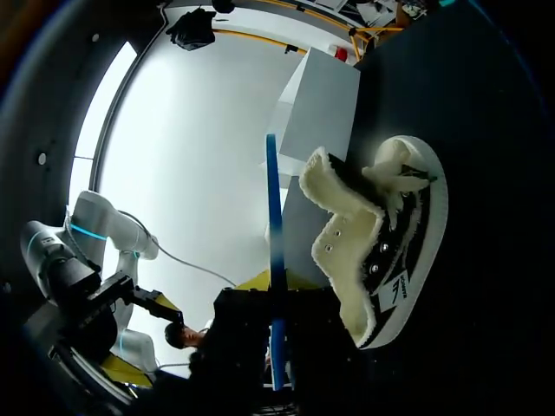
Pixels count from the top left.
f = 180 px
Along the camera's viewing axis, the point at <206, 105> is 1.36 m out.
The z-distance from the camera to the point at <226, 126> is 1.42 m.
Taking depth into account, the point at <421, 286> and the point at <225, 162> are 1.52 m apart.
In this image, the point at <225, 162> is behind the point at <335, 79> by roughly 1.13 m.
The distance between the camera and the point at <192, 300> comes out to 1.49 m.
